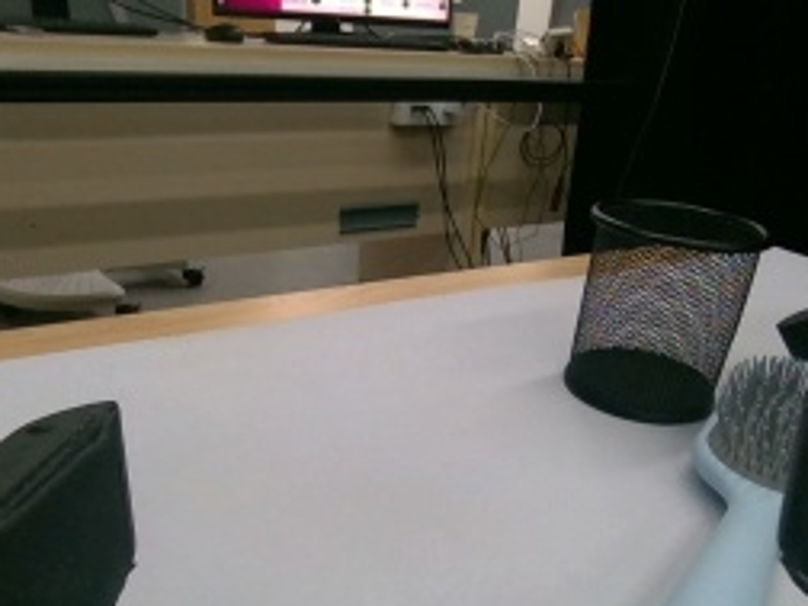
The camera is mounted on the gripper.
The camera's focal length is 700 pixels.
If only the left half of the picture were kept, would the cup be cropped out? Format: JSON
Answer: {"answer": "yes"}
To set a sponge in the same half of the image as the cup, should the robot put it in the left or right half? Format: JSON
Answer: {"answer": "right"}
